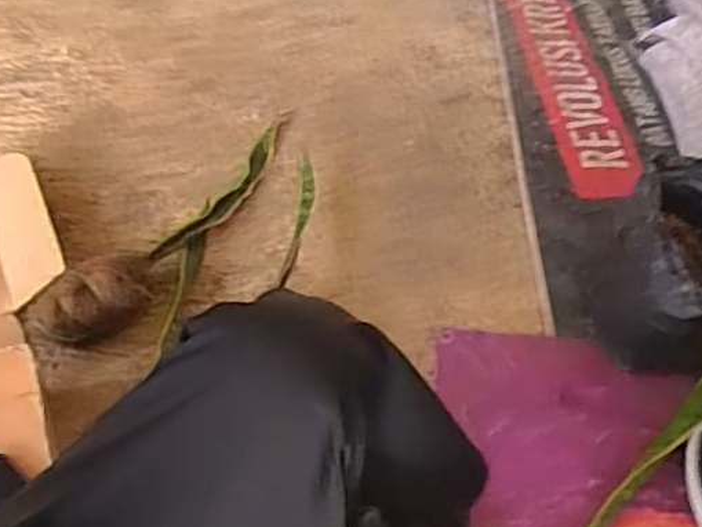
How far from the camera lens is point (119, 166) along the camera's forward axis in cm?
110.2

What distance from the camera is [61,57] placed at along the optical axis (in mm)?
1212

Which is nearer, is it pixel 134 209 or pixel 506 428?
pixel 506 428

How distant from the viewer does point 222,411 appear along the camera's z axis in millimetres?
401

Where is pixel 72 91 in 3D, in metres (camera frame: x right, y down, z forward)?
(-0.421, -0.260, 1.193)

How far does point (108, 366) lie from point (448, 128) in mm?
619

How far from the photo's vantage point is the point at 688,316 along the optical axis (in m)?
0.844

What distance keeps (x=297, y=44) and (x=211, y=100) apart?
199 millimetres

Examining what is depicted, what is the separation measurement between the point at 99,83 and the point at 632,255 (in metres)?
0.825

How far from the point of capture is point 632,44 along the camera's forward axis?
132.4 cm

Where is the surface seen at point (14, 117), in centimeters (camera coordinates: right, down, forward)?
(-48.1, -20.9, 113.4)

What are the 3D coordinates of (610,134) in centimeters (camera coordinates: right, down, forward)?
(41.2, -20.5, 121.0)

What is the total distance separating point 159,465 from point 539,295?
2.344 feet

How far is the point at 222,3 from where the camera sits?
4.505 ft

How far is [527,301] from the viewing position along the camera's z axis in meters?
1.011

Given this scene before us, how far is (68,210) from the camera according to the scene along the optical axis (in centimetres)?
102.5

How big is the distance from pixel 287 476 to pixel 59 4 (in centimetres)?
117.3

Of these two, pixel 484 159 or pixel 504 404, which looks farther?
pixel 484 159

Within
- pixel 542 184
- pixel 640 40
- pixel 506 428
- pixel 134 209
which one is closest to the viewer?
pixel 506 428

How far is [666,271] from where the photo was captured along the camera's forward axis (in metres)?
0.849

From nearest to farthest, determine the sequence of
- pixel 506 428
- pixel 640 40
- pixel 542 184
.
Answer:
1. pixel 506 428
2. pixel 542 184
3. pixel 640 40

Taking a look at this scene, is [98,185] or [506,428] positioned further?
[98,185]

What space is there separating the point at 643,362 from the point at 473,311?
0.218m
